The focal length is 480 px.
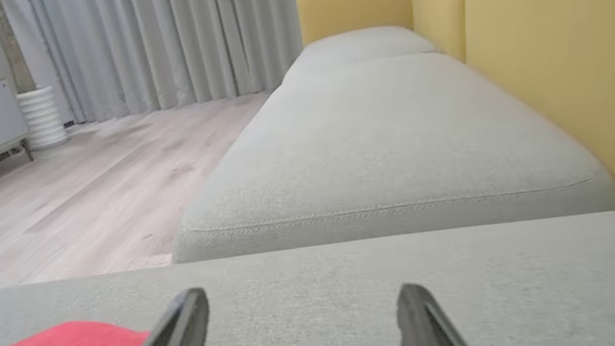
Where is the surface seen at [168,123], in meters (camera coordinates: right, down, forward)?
(-0.907, -0.311, 3.180)

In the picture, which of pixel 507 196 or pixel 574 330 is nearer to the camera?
pixel 574 330

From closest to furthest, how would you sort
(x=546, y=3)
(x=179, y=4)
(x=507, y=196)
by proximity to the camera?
(x=507, y=196) < (x=546, y=3) < (x=179, y=4)

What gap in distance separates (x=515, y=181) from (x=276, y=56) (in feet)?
10.566

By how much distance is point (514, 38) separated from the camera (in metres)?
1.006

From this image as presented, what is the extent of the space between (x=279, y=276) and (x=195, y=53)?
3525 millimetres

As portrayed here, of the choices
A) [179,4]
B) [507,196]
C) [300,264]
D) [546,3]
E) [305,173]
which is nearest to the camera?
[300,264]

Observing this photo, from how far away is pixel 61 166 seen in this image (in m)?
2.599

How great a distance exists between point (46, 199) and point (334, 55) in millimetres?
1351

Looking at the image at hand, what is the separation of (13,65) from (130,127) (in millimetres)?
778

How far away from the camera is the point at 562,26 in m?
0.763

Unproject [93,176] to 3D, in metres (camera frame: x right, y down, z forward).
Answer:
(-1.017, 0.019, 2.269)

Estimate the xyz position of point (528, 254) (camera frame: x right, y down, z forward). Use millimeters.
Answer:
(155, 57, 331)

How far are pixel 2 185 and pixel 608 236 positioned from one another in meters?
2.777

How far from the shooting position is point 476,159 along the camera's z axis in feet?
1.937

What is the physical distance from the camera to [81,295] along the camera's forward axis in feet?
1.278

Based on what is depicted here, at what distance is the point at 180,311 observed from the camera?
0.324 ft

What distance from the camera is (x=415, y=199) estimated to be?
55.3cm

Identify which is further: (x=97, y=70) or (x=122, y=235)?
(x=97, y=70)

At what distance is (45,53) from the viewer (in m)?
3.737

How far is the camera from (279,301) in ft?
1.030

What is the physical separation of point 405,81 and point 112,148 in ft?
7.165
